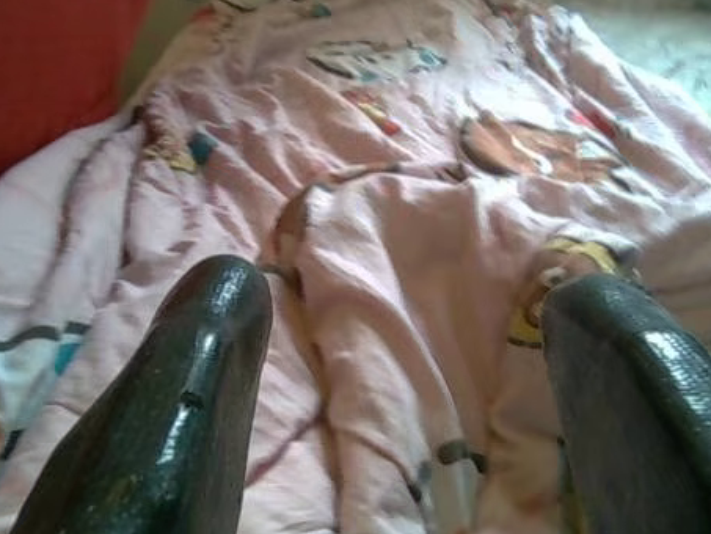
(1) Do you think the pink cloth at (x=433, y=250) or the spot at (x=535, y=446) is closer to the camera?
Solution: The spot at (x=535, y=446) is closest.
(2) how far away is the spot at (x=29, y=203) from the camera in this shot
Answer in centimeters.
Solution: The spot at (x=29, y=203) sits about 46.5 centimeters away.
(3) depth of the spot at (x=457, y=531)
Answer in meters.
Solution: I'd estimate 0.316 meters.
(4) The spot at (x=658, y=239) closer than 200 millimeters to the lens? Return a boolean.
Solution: false
